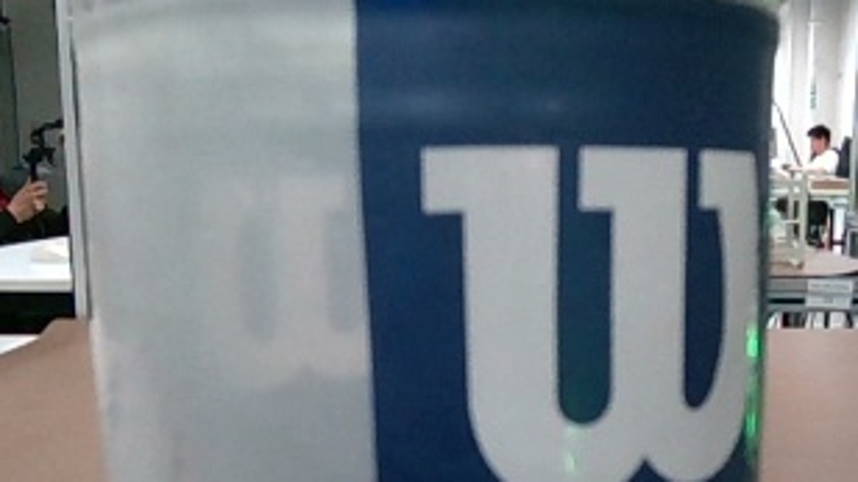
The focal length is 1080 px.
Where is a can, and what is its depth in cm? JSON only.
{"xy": [422, 143], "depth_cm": 8.4}
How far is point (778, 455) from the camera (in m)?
0.721
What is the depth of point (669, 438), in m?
0.096
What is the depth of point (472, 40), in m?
0.083
